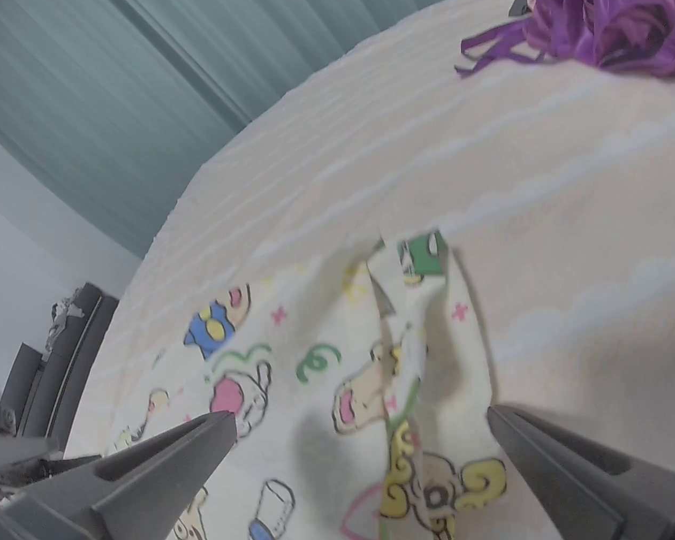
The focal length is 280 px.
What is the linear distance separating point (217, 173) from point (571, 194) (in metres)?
0.871

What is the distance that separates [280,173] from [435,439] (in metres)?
0.389

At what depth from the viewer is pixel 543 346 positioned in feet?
0.296

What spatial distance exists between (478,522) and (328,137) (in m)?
0.408

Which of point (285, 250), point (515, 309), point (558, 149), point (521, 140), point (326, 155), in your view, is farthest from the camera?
point (326, 155)

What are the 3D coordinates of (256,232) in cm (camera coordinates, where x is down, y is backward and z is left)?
(-4.3, -31.7, 9.4)

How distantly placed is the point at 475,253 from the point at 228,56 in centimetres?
153.4

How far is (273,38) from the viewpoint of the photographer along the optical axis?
41.54 inches

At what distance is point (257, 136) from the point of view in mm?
755

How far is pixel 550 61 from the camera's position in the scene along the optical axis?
0.179 meters

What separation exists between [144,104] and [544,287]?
186.0cm

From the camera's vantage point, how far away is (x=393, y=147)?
0.796 feet

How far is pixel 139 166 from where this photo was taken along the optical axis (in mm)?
1499

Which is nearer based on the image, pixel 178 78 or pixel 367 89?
pixel 367 89

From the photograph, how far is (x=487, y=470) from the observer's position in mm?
77

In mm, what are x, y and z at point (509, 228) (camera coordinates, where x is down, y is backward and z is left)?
(-22, -127, -88)

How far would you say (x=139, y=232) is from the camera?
1897mm

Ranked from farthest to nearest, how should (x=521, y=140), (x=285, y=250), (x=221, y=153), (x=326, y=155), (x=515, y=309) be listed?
(x=221, y=153) > (x=326, y=155) > (x=285, y=250) > (x=521, y=140) > (x=515, y=309)

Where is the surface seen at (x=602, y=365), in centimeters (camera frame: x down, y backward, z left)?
(3.4, -7.2, -9.6)

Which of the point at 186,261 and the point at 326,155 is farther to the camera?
the point at 186,261

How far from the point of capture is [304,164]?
0.357 metres

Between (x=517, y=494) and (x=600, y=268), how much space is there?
9.6 cm

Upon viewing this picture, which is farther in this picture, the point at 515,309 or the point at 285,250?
the point at 285,250
